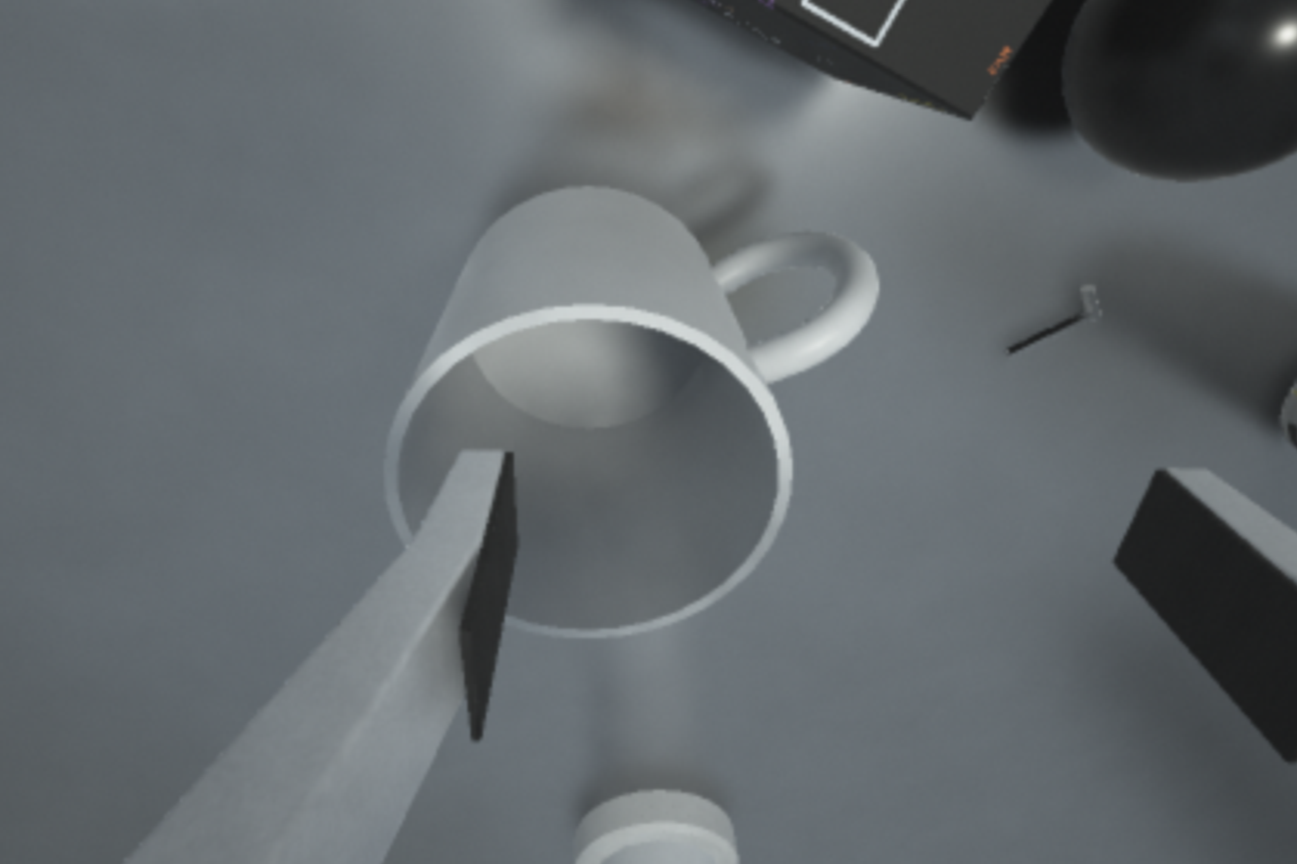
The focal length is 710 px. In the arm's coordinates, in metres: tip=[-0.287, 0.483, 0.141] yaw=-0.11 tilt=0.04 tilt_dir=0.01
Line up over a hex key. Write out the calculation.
Hex key: pixel (1063, 326)
Spot straight below the gripper: (690, 222)
Error right in the picture ≈ 0.136 m
Error up in the picture ≈ -0.035 m
Picture right, in the arm's axes = (cos(yaw), sin(yaw)) = (cos(-0.11), sin(-0.11)) = (0.994, -0.110)
Picture up, in the arm's axes = (-sin(yaw), cos(yaw)) = (0.110, 0.994)
Move = error right · picture right + error up · picture up = 0.136 · (0.994, -0.110) + (-0.035) · (0.110, 0.994) = (0.131, -0.050) m
Goal = tip + move = (-0.287, 0.483) + (0.131, -0.050) = (-0.156, 0.433) m
Length of the move = √(0.131² + (-0.050)²) = 0.140 m
Lined up before the move (within 0.02 m)? 0.140 ≥ 0.02, so no
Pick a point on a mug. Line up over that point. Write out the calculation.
Mug: pixel (617, 404)
Spot straight below the gripper: (690, 222)
Error right in the picture ≈ -0.022 m
Error up in the picture ≈ -0.067 m
Picture right, in the arm's axes = (cos(yaw), sin(yaw)) = (cos(-0.11), sin(-0.11)) = (0.994, -0.110)
Picture up, in the arm's axes = (-sin(yaw), cos(yaw)) = (0.110, 0.994)
Move = error right · picture right + error up · picture up = -0.022 · (0.994, -0.110) + (-0.067) · (0.110, 0.994) = (-0.029, -0.064) m
Goal = tip + move = (-0.287, 0.483) + (-0.029, -0.064) = (-0.316, 0.419) m
Length of the move = √((-0.029)² + (-0.064)²) = 0.070 m
Lined up before the move (within 0.02 m)? 0.070 ≥ 0.02, so no
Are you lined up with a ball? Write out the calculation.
Ball: pixel (1236, 35)
Spot straight below the gripper: (690, 222)
Error right in the picture ≈ 0.108 m
Error up in the picture ≈ 0.059 m
Picture right, in the arm's axes = (cos(yaw), sin(yaw)) = (cos(-0.11), sin(-0.11)) = (0.994, -0.110)
Picture up, in the arm's axes = (-sin(yaw), cos(yaw)) = (0.110, 0.994)
Move = error right · picture right + error up · picture up = 0.108 · (0.994, -0.110) + 0.059 · (0.110, 0.994) = (0.114, 0.047) m
Goal = tip + move = (-0.287, 0.483) + (0.114, 0.047) = (-0.173, 0.530) m
Length of the move = √(0.114² + 0.047²) = 0.123 m
Lined up (within 0.02 m)? 0.123 ≥ 0.02, so no
